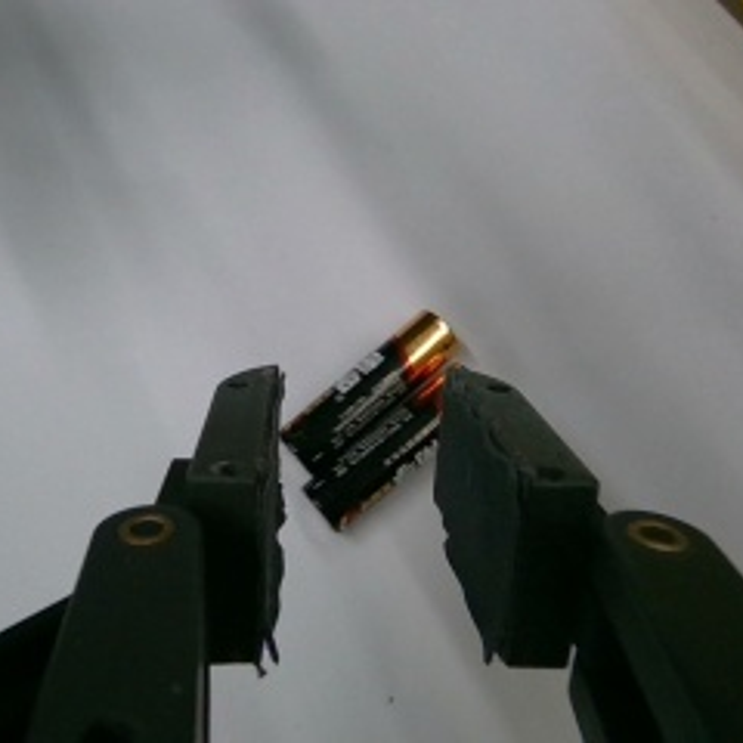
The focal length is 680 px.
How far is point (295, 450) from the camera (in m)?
0.16
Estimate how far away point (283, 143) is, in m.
0.20
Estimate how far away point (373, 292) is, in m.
0.18
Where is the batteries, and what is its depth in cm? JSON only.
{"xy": [373, 422], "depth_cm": 15.9}
